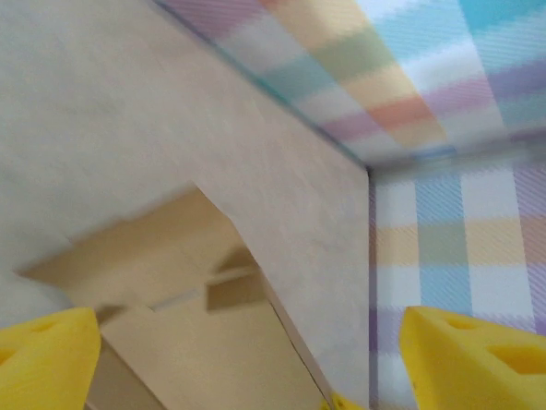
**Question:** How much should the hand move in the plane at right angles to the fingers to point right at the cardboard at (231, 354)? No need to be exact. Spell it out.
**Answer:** left one centimetre / down fifteen centimetres

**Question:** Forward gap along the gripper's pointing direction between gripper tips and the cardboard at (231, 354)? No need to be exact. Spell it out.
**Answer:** eleven centimetres

